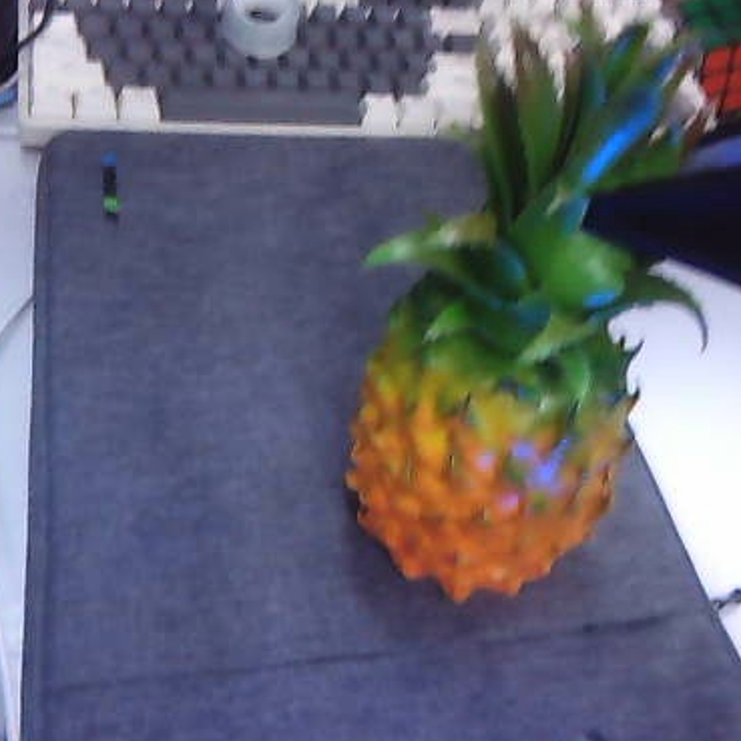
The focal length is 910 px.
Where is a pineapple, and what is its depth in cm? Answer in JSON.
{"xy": [490, 436], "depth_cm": 30.5}
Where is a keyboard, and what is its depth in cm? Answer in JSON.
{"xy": [135, 53], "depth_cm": 53.2}
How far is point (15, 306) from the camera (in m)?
0.449
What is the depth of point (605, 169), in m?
0.261
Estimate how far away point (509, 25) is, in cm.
60.6
